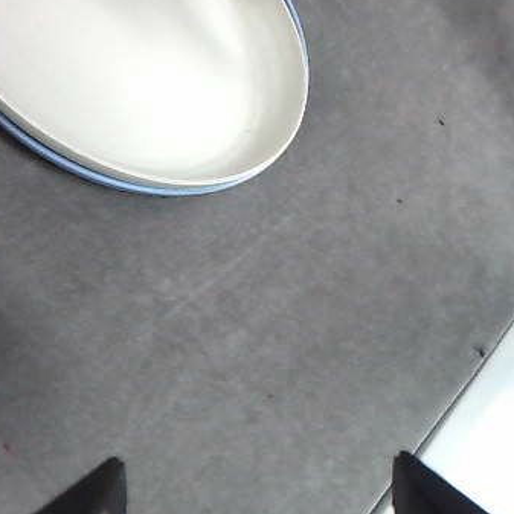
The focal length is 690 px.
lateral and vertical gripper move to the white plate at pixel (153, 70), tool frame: 6.0 centimeters left / 6.0 centimeters up.
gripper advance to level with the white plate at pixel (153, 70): 29.2 centimeters.
